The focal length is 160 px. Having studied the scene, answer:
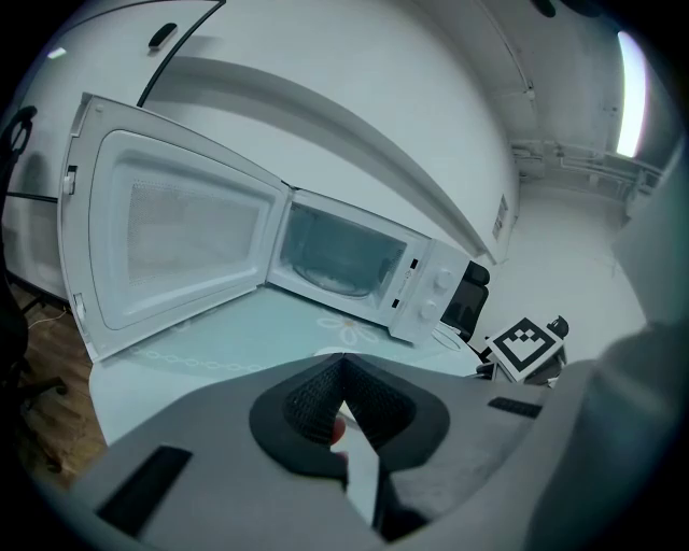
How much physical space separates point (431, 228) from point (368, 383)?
4.688ft

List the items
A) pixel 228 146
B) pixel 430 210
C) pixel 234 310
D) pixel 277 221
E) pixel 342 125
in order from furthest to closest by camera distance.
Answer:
pixel 430 210, pixel 342 125, pixel 228 146, pixel 277 221, pixel 234 310

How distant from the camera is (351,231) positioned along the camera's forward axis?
0.581 metres

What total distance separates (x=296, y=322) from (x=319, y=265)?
0.299m

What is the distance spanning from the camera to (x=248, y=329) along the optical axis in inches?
9.55

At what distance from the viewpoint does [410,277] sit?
356 mm

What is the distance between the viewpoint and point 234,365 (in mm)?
173

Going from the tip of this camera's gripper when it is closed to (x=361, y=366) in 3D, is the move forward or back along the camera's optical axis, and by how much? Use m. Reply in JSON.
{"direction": "back", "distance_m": 0.019}

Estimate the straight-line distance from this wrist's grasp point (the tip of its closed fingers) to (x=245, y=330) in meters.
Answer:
0.217

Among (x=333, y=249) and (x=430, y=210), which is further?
(x=430, y=210)

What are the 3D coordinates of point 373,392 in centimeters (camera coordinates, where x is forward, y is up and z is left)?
(7.2, -6.0, -1.5)

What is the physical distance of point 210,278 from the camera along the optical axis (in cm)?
22.1

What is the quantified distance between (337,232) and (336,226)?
0.079ft

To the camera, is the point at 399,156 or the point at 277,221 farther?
the point at 399,156

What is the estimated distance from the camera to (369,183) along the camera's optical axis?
86.7 centimetres

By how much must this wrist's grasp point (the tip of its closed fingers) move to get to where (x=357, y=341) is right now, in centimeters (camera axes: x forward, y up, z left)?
(21.7, -8.6, -2.0)

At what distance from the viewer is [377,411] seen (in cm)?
6.8

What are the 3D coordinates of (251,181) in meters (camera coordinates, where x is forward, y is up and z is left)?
(0.212, 0.147, 0.145)

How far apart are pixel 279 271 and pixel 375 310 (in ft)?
0.837

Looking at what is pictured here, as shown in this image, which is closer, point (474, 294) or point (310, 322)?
point (310, 322)

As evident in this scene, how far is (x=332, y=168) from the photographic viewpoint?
2.461ft

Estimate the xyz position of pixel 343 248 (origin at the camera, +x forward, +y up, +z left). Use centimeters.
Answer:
(59.8, 10.2, 0.2)

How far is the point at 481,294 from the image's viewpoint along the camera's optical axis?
1.218m

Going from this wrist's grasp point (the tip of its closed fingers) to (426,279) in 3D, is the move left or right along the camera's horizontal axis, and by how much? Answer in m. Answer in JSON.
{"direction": "right", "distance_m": 0.166}

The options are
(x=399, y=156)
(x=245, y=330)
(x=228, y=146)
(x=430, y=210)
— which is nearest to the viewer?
(x=245, y=330)

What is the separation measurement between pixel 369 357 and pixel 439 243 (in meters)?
0.297

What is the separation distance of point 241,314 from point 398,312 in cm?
33.1
